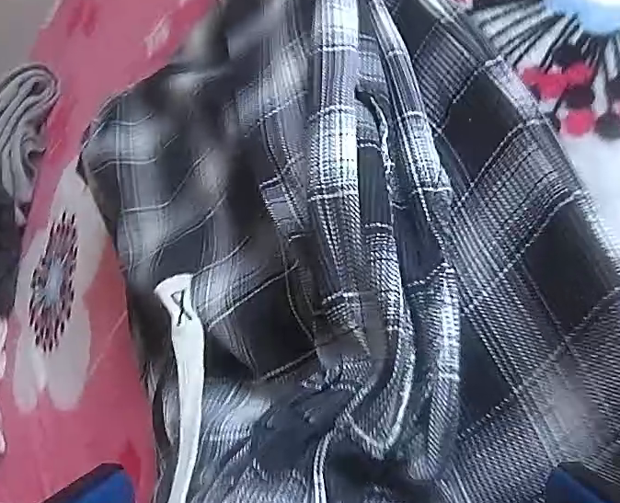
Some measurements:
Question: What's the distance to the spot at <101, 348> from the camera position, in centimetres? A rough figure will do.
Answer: Maybe 47 cm.

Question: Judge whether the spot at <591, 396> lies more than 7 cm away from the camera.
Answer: yes

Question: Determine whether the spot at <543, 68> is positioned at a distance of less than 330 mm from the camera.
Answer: yes

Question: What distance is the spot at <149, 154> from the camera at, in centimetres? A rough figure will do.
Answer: The depth is 39 cm.

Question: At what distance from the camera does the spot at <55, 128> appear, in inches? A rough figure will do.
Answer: 29 in from the camera.

